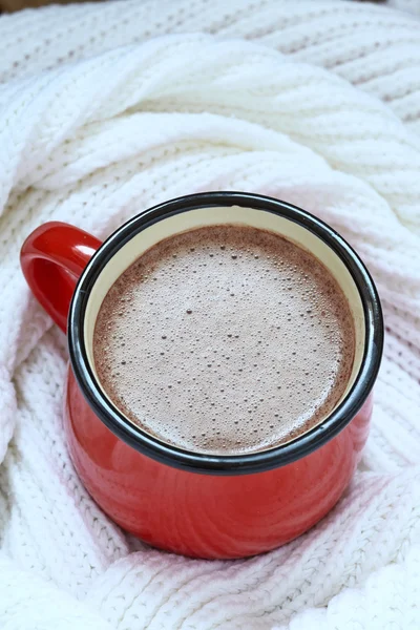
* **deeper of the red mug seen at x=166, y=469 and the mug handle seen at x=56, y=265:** the mug handle
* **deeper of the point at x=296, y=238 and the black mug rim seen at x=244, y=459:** the point at x=296, y=238
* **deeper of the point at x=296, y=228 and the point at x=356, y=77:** the point at x=356, y=77
